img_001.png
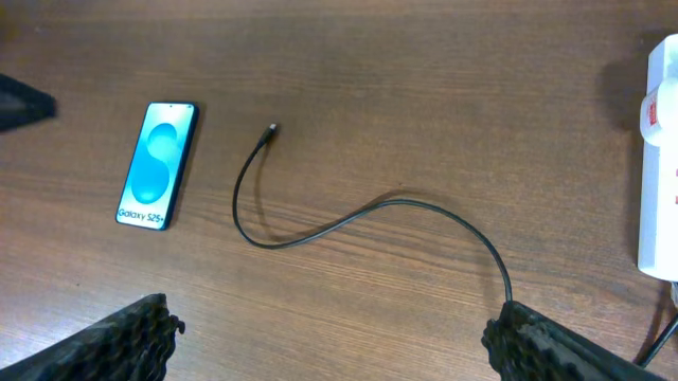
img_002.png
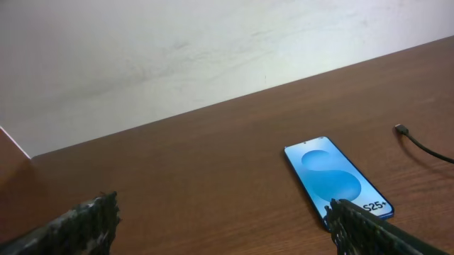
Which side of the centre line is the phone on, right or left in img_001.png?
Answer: left
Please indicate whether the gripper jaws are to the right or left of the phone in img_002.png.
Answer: left
